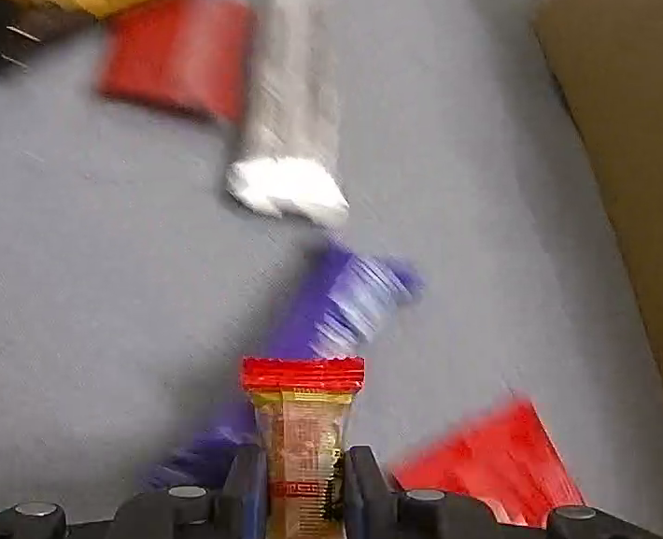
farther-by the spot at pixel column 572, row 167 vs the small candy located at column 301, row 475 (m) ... 0.193
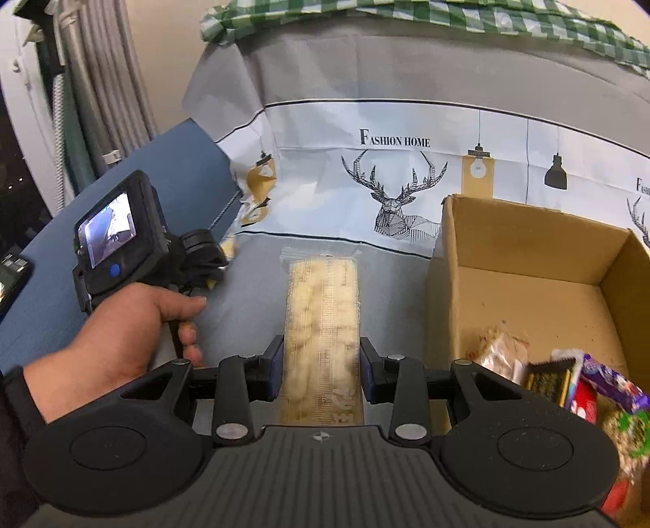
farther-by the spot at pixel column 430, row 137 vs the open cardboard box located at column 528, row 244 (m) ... 0.173
